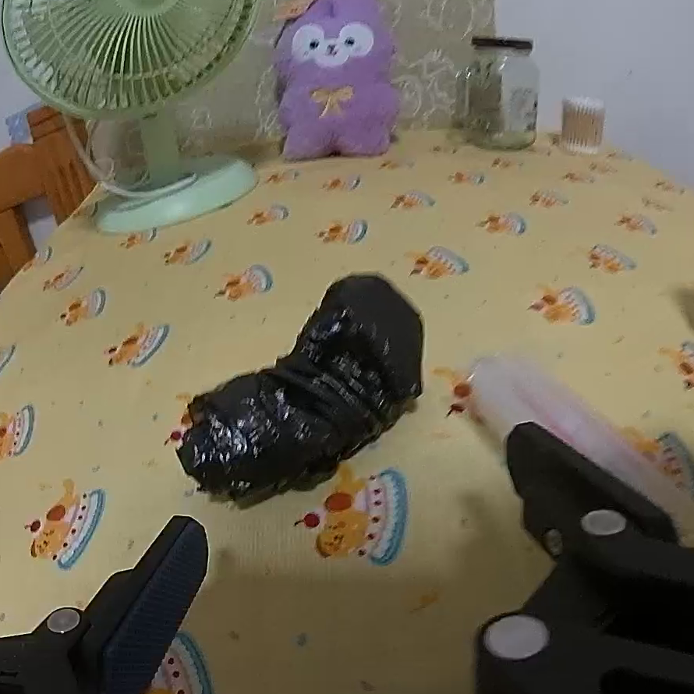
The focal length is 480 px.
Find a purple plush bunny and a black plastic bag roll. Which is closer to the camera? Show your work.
Purple plush bunny: at (334, 54), depth ≈ 42.3 cm
Black plastic bag roll: at (278, 427), depth ≈ 15.3 cm
Comparison: 15.3 < 42.3
Answer: black plastic bag roll
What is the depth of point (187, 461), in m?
0.144
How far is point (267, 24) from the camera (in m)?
0.451
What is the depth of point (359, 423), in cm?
16.6
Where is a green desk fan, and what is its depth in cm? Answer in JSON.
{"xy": [96, 44], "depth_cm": 22.5}
